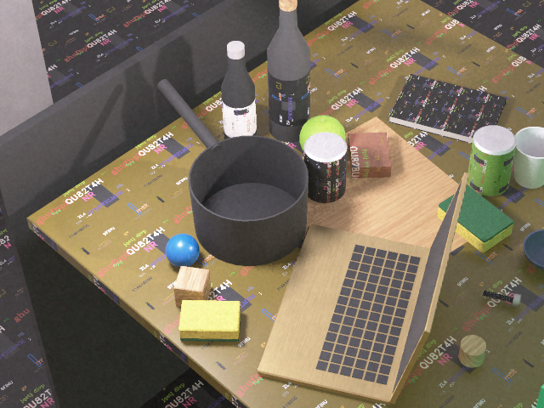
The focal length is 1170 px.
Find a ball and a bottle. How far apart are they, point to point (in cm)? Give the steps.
Ball: pixel (182, 250), depth ≈ 193.0 cm
Bottle: pixel (288, 76), depth ≈ 205.6 cm
Offset in the image plane ≈ 34.7 cm
Depth offset = 205.6 - 193.0 = 12.6 cm
Total distance = √(offset in the image plane² + depth offset²) = √(34.7² + 12.6²) = 36.9 cm
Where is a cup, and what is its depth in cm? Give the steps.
Pixel: (529, 157)
Edge pixels: (529, 127), (529, 188)
Apparent span = 188 - 127 = 61 px
Real span ≈ 10.8 cm
Depth = focal length × real span / apparent span = 1170 × 10.8 / 61 = 207.1 cm
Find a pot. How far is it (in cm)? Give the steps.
Pixel: (245, 193)
Edge pixels: (189, 178), (295, 150)
Apparent span = √((295 - 189)² + (178 - 150)²) = 110 px
Real span ≈ 18.6 cm
Depth = focal length × real span / apparent span = 1170 × 18.6 / 110 = 197.8 cm
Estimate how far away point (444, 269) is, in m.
1.695
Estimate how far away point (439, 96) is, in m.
2.227
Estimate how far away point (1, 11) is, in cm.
285.9
